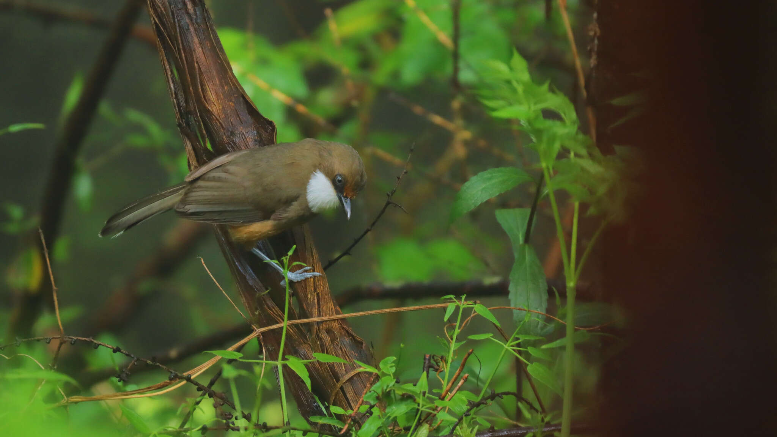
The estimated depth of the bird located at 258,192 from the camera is 68.4 centimeters.
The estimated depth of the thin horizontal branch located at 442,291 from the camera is 79.2 centimeters.
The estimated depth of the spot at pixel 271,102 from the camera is 92.3 centimeters.
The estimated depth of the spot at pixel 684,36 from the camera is 29.0 centimeters.
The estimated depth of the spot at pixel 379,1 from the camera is 109.4 centimeters.
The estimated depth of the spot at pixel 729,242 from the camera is 29.2 centimeters.
